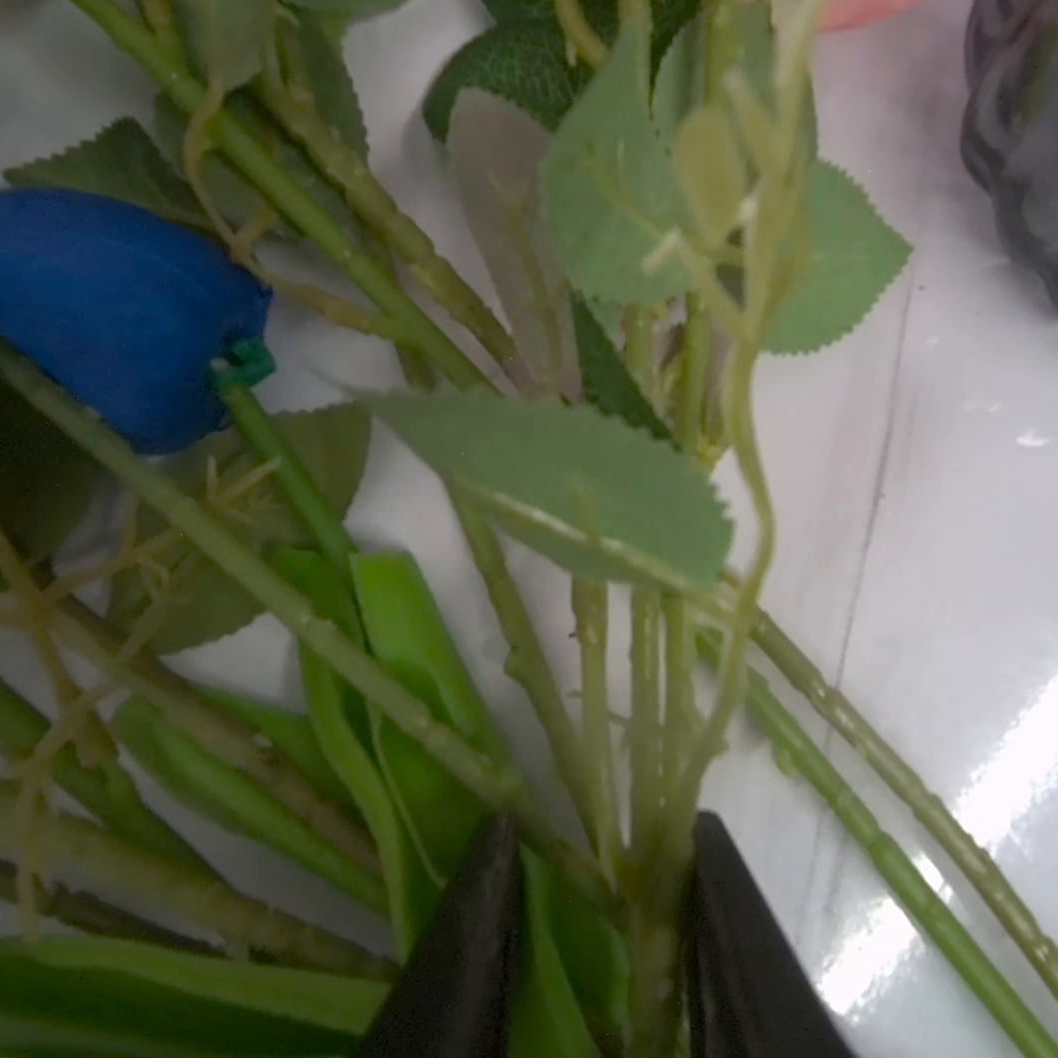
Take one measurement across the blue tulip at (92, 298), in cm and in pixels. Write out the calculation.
True span ≈ 2.5 cm
Edges: (38, 367), (158, 215)
Apparent span = sqrt((158 - 38)^2 + (367 - 215)^2) = 194 px
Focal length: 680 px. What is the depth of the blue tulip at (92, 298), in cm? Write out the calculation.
Depth = focal length * true span / apparent span = 680 * 2.5 / 194 = 8.8 cm
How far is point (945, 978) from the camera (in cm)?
11.0
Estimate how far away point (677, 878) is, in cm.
8.4
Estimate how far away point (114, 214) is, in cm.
9.4
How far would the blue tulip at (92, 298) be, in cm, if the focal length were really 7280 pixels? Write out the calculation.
Depth = focal length * true span / apparent span = 7280 * 2.5 / 194 = 93.8 cm
